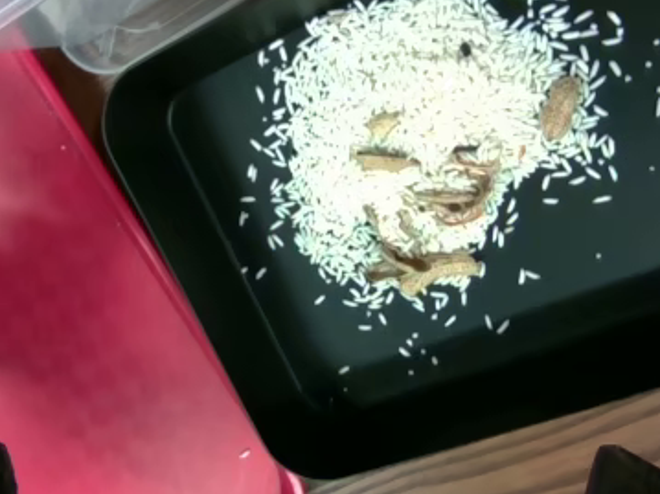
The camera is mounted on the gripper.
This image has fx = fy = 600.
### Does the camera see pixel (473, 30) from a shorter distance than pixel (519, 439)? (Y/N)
Y

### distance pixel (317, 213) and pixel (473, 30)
9.5 cm

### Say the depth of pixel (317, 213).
25.9 cm

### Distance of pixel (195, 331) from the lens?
28.4 cm

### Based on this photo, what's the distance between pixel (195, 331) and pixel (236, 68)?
12.3 cm

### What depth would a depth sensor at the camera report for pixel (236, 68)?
24.7 cm

